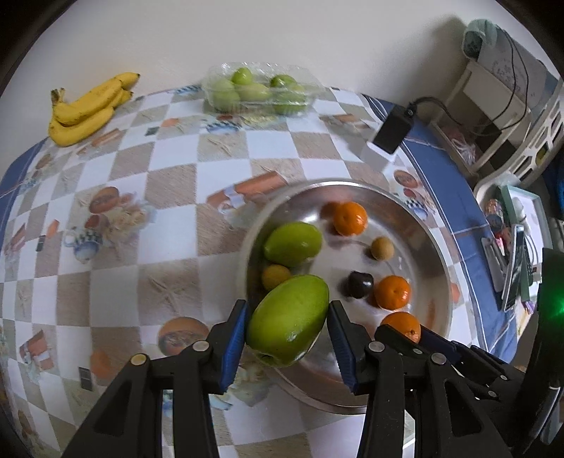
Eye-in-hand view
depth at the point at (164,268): 18 cm
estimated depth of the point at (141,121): 26 cm
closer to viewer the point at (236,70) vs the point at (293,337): the point at (293,337)
